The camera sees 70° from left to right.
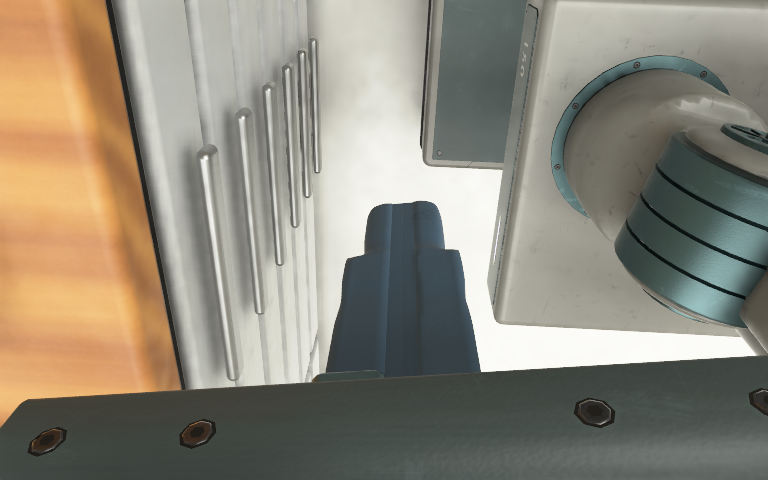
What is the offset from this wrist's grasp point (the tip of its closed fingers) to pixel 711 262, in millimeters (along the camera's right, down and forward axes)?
(193, 16, 174)

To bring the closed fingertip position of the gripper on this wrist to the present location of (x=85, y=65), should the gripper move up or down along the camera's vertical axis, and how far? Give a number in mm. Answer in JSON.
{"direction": "up", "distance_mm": 105}

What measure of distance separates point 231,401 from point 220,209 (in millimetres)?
484

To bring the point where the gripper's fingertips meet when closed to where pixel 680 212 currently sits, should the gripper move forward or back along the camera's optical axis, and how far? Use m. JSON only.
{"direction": "forward", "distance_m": 0.183}

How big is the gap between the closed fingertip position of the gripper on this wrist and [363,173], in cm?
116.8

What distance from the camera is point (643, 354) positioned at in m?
1.54

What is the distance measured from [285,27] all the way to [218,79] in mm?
357

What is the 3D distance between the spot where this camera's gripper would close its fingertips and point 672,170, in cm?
26.5

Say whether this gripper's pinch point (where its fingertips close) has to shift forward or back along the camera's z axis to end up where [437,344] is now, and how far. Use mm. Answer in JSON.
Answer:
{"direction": "back", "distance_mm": 63}

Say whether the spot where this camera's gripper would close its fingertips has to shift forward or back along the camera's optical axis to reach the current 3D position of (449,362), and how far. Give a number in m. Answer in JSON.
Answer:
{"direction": "back", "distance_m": 0.067}

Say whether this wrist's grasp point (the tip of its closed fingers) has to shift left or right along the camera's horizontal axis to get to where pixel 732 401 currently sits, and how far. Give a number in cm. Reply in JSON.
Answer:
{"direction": "right", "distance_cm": 3.6}

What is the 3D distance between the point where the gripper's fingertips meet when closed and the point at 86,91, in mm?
278

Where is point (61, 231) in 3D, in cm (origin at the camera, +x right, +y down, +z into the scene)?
(-22.4, -0.6, 38.5)

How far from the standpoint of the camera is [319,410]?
73 mm

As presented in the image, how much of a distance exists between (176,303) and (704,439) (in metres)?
0.53

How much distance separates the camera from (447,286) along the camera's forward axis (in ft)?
0.39

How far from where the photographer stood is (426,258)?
128 millimetres

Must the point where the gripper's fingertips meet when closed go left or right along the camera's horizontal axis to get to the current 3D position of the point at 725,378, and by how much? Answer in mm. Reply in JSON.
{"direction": "right", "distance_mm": 37}

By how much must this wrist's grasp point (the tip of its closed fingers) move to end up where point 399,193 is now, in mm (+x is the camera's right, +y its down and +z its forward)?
(31, -110, 1177)

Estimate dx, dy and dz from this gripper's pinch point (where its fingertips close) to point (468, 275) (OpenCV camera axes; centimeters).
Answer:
(21.4, 9.5, 128.0)
